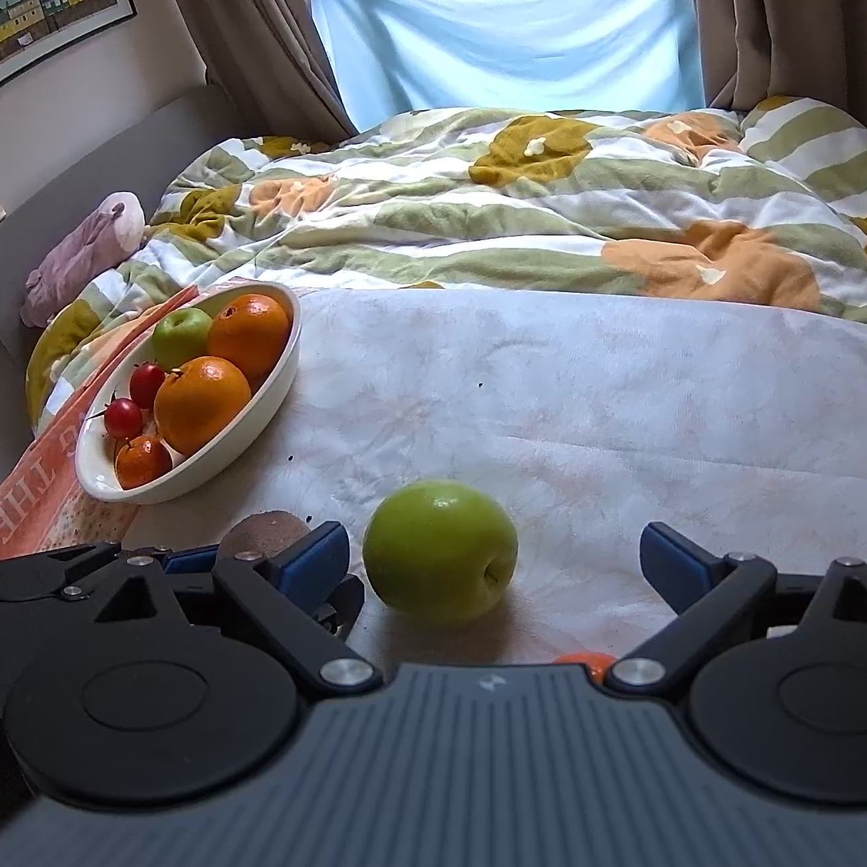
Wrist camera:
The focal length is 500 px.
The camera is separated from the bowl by 0.256 m.
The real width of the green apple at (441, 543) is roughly 0.053 m.
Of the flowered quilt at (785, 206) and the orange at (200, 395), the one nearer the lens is the orange.
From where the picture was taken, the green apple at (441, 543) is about 0.155 m away.
